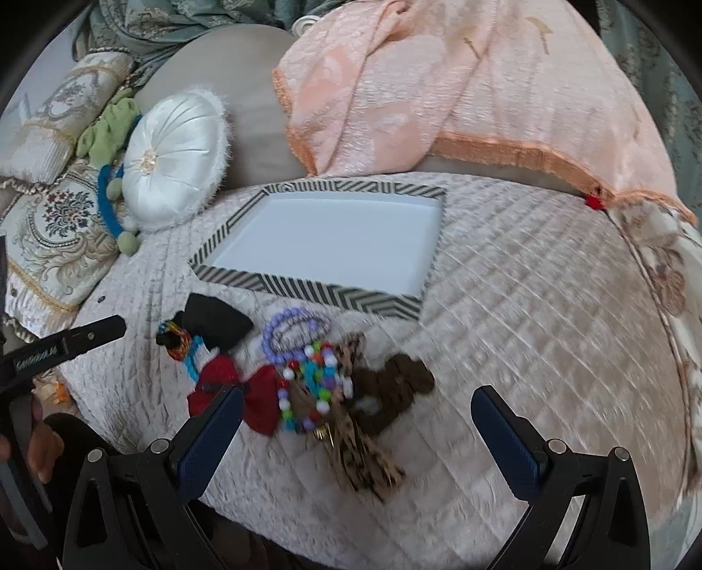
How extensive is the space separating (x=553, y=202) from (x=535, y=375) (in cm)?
37.4

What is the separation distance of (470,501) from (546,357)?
0.15m

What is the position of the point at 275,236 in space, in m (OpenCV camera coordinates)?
(-0.120, -0.116, 0.396)

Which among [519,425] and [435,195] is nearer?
[519,425]

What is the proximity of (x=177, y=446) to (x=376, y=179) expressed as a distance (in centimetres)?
53.0

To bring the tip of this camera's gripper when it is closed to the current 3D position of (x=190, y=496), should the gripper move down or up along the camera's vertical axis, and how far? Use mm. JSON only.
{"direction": "down", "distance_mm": 19}

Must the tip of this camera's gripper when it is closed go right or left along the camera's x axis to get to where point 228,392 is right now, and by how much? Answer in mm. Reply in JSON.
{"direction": "left", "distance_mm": 50}

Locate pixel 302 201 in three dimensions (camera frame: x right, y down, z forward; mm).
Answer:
(-91, -197, 452)

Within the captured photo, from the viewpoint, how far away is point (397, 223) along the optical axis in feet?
1.21

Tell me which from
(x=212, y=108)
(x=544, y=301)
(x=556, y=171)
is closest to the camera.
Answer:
(x=544, y=301)

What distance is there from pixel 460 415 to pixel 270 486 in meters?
0.17

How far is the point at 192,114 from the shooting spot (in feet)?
1.34

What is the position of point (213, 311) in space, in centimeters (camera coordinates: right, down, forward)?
(-14.9, 0.1, 26.2)

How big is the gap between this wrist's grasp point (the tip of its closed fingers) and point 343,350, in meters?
0.09

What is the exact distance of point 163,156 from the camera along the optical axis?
0.44m

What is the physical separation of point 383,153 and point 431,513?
21.86 inches

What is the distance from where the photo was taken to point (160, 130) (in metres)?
0.41

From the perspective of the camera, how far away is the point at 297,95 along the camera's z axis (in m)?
0.42

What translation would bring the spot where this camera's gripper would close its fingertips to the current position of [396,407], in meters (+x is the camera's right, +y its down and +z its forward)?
(0.030, 0.034, 0.057)

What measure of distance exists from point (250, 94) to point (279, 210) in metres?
0.35

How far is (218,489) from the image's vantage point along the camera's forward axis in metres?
0.19

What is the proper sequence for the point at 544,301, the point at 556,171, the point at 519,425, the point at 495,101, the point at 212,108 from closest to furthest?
the point at 519,425 → the point at 544,301 → the point at 495,101 → the point at 556,171 → the point at 212,108

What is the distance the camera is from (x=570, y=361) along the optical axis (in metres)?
0.20

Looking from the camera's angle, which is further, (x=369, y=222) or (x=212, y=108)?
(x=212, y=108)

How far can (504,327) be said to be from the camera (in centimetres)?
24.0

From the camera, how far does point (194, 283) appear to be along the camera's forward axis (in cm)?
37.3

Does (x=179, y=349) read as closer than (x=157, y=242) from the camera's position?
Yes
